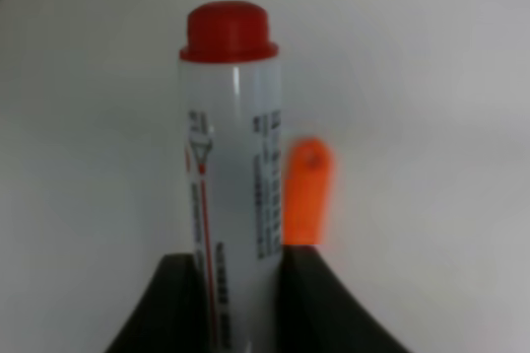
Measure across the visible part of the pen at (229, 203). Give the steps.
True size ≈ 1.5 cm
Opposite edges: (190, 204), (281, 203)
Size in pixels = √((281 - 190)² + (204 - 203)²) = 91 px
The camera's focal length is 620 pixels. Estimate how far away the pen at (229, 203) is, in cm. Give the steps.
Depth = focal length · true size / size in pixels = 620 · 1.5 / 91 = 10.2 cm
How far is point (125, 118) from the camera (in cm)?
21.2
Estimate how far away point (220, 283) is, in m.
0.102
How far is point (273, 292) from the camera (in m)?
0.106
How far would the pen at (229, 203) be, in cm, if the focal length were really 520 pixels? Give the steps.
Depth = focal length · true size / size in pixels = 520 · 1.5 / 91 = 8.6 cm
